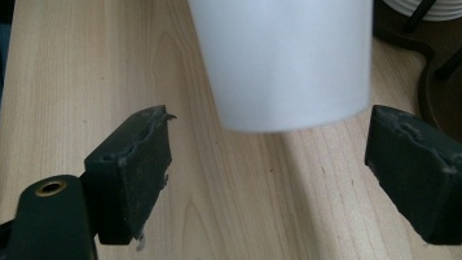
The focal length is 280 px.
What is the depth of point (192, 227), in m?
0.158
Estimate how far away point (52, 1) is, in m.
0.240
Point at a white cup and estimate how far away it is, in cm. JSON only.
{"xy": [281, 4], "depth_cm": 7.4}
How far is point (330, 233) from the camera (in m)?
0.151
